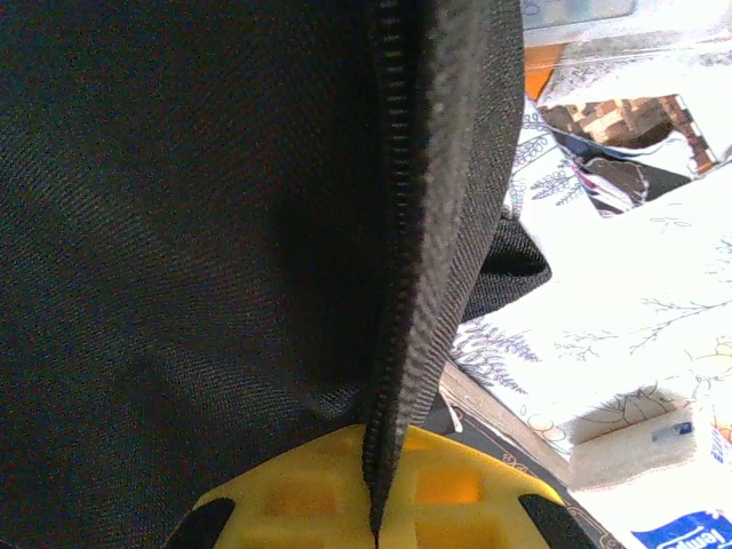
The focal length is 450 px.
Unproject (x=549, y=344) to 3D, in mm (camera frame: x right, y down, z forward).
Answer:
(71, 28, 174)

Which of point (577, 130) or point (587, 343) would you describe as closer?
point (577, 130)

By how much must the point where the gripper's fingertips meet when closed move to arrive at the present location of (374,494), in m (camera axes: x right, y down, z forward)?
(0.000, -0.003, -0.028)

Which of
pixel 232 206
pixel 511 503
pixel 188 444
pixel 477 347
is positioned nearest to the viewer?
pixel 511 503

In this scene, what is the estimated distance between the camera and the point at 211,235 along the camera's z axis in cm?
12.4

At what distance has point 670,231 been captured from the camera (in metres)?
0.138

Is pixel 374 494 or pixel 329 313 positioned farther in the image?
pixel 329 313

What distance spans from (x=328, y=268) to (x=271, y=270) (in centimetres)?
1.8

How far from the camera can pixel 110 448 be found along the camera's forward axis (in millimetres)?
155

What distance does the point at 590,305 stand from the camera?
0.160 metres

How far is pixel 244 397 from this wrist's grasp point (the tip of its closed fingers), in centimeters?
5.9

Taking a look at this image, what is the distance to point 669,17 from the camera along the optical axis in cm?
10.3

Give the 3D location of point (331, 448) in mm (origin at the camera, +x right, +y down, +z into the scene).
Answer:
(-7, 31, 78)

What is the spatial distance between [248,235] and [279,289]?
0.056 ft

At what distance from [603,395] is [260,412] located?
0.133 m

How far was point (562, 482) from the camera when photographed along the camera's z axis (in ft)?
0.623

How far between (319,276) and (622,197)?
88mm

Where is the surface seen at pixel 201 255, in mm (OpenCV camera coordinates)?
(-48, -5, 127)

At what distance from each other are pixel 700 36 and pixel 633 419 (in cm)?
13.8

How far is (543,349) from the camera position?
176 mm

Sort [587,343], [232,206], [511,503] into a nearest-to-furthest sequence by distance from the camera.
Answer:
[511,503]
[232,206]
[587,343]

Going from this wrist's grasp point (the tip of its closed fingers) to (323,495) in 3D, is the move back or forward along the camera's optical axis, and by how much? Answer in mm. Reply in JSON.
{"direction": "back", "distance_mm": 22}

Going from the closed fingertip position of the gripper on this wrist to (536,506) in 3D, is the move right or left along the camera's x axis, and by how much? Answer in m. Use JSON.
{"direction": "right", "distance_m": 0.021}

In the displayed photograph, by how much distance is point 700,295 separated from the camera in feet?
0.472

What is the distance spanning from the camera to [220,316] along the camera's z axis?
133 mm

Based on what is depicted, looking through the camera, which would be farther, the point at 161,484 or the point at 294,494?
the point at 161,484
